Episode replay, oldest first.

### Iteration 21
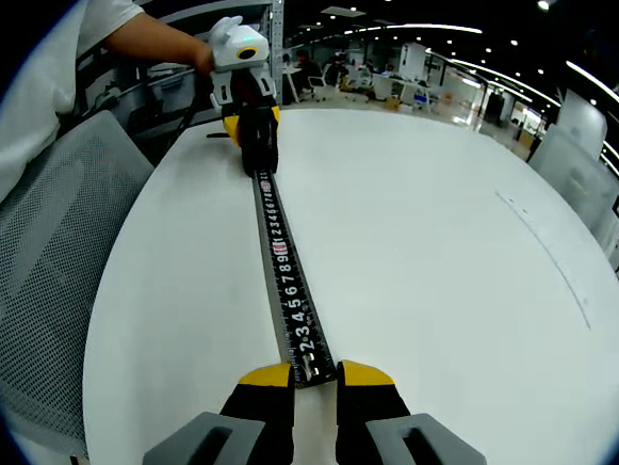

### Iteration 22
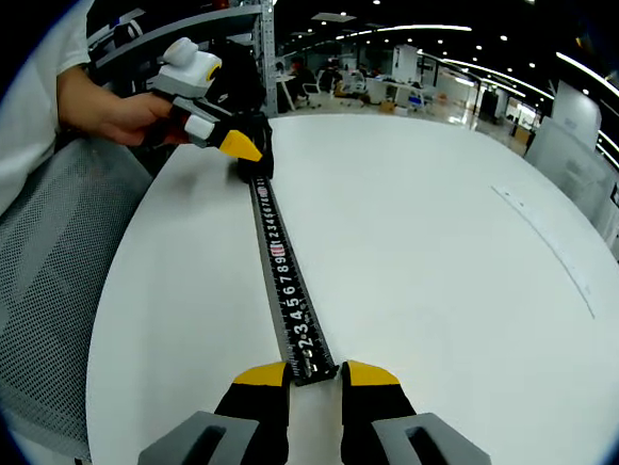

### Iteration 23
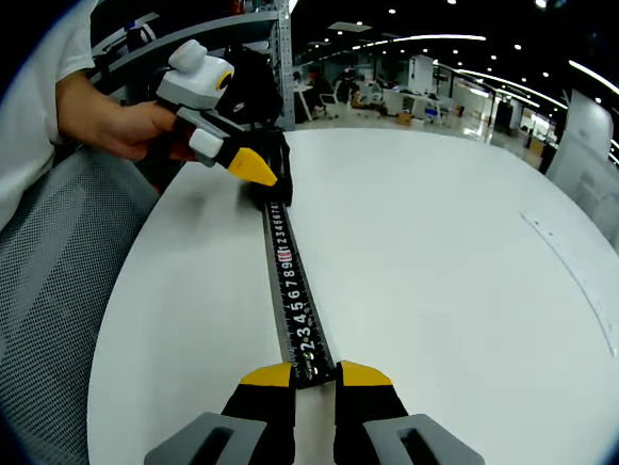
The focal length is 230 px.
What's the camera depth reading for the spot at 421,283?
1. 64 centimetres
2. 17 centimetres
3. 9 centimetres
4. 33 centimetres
2
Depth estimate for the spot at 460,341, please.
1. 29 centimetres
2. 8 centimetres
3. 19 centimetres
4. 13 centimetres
4
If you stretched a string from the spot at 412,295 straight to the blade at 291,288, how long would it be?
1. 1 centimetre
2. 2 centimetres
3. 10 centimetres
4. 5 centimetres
3
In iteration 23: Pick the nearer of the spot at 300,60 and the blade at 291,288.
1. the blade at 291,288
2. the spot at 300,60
1
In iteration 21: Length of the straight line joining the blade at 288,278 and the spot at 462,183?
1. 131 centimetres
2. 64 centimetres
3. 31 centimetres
3
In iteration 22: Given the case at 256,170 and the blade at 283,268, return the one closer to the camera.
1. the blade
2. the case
1
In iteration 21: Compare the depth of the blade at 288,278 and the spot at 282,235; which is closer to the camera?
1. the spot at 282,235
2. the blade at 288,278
2
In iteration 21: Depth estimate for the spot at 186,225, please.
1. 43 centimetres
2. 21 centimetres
2
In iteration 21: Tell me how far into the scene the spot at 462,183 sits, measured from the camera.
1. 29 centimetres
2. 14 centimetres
1
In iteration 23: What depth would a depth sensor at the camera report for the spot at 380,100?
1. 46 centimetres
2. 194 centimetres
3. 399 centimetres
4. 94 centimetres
3
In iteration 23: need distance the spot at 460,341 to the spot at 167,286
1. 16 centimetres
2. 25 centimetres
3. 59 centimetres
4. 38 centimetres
2
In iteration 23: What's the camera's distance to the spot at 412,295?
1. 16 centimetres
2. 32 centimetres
1
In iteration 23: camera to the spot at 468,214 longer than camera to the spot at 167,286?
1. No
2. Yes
2
